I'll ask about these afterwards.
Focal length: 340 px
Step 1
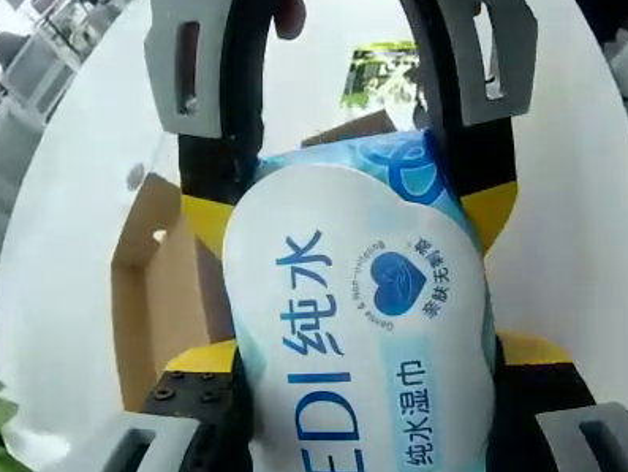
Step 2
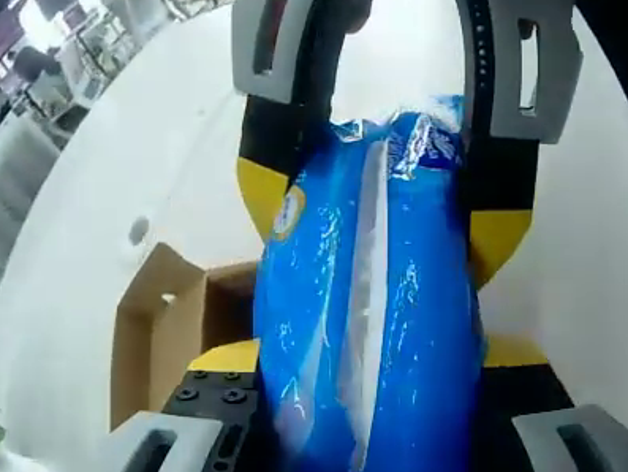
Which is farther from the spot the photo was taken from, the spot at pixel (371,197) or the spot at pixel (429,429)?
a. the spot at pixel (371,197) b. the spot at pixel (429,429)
a. the spot at pixel (371,197)
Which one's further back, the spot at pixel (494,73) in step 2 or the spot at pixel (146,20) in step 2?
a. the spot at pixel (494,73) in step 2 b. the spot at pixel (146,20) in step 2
b. the spot at pixel (146,20) in step 2
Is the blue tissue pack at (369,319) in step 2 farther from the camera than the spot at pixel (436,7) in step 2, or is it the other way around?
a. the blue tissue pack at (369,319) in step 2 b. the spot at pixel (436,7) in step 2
b. the spot at pixel (436,7) in step 2
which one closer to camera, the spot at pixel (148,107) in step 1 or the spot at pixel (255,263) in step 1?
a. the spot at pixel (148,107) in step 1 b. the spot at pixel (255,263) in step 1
b. the spot at pixel (255,263) in step 1
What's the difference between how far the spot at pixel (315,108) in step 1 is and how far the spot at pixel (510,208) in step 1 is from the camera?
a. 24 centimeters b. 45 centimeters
a. 24 centimeters
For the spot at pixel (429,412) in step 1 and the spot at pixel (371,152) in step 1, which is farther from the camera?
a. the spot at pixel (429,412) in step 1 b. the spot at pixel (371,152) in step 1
b. the spot at pixel (371,152) in step 1
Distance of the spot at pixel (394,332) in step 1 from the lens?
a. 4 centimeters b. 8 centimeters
b. 8 centimeters
